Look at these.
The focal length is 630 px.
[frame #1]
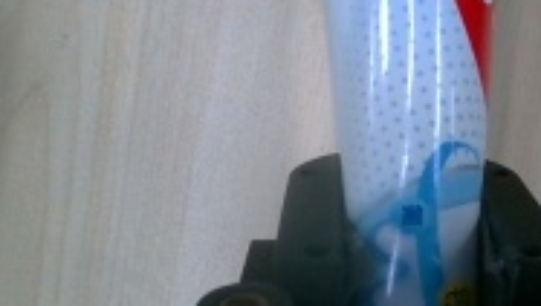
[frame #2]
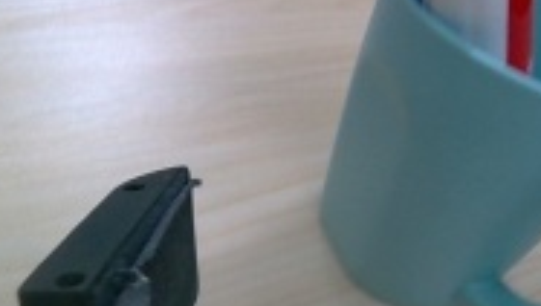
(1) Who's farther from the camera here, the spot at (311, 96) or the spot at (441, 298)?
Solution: Farther: the spot at (311, 96)
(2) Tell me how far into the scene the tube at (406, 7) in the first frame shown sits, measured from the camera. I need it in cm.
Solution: 8.2 cm or so.
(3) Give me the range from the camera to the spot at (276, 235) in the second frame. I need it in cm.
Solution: 22.3 cm or so.
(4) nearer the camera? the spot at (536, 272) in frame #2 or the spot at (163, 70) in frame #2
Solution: It looks like the spot at (536, 272) in frame #2 is nearer.
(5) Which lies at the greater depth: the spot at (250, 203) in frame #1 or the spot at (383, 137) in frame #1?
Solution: I think the spot at (250, 203) in frame #1.
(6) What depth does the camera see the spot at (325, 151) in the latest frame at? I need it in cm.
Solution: I'd say 26.3 cm.
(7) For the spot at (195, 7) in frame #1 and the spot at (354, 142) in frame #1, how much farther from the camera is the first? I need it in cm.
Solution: Roughly 9.4 cm farther from the camera.
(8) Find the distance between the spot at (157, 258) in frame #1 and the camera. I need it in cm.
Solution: Depth: 17.9 cm.
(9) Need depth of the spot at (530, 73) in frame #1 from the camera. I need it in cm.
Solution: Approximately 16.8 cm.
